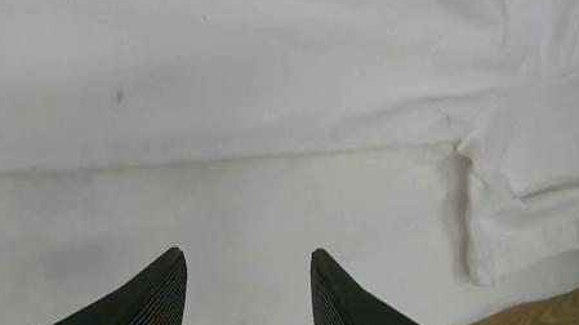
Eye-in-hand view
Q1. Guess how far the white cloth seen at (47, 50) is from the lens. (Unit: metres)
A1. 0.209

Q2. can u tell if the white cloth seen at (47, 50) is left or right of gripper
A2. left

